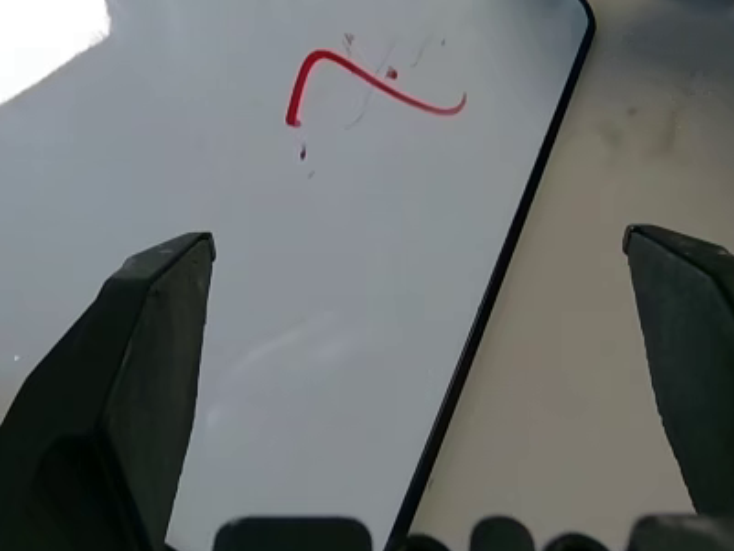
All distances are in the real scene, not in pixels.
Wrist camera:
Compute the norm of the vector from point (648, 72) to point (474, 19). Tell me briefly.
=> About 9.5 cm.
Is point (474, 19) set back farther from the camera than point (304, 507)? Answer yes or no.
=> Yes
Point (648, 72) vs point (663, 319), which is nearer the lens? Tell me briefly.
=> It's point (663, 319).
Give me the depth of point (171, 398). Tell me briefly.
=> 10.0 cm.
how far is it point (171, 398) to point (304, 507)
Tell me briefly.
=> They're about 8.5 cm apart.
